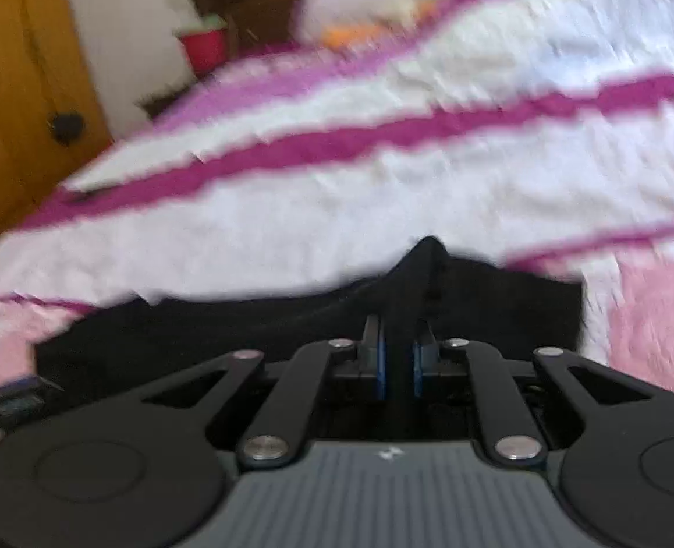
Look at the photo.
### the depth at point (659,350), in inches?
7.1 inches, roughly.

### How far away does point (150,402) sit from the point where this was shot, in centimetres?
It's roughly 7.3 centimetres from the lens.

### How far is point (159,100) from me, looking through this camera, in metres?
Point (159,100) sits about 1.840 metres away.

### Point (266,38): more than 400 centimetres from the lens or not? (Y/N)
N

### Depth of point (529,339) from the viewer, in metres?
Estimated at 0.192 metres.

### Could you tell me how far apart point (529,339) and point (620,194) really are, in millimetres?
I'd say 171 millimetres.

